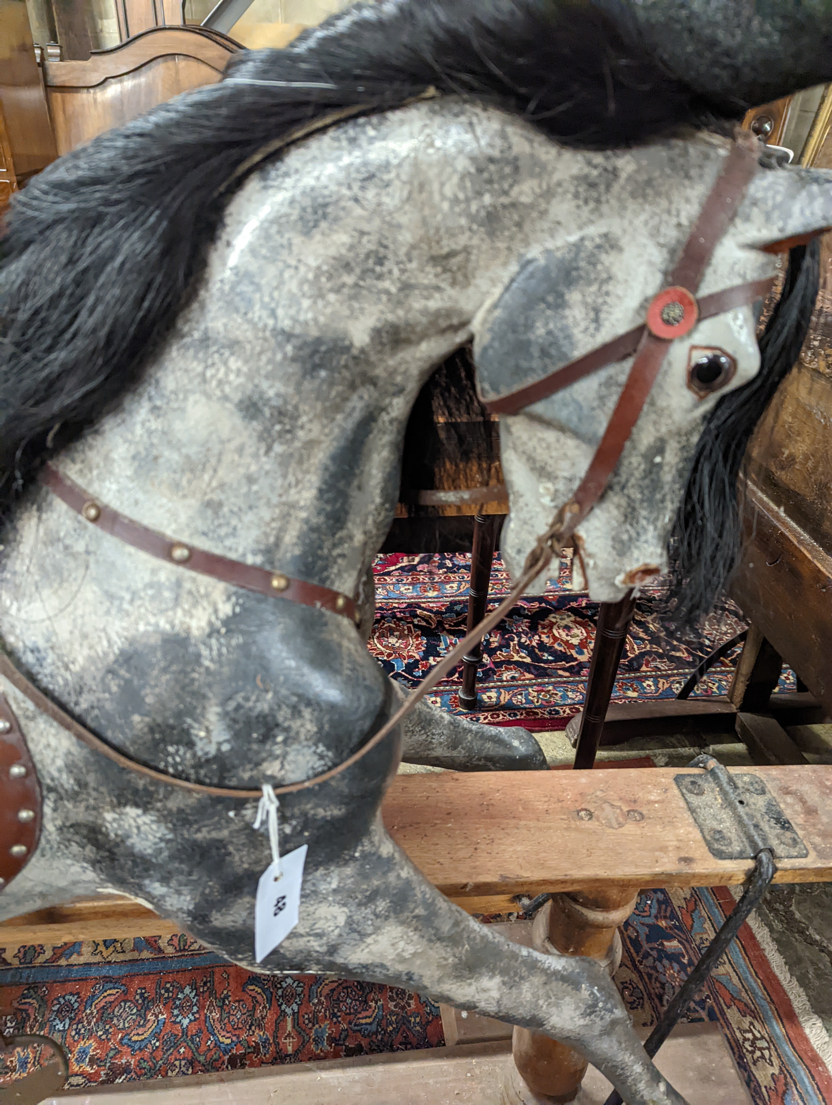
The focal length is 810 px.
the string tie on tag near (270, 820) depth value: 473 millimeters.
the spot at (738, 345) depth value: 448 millimeters.
the white paper auction tag near (278, 902) depth value: 506 millimeters.
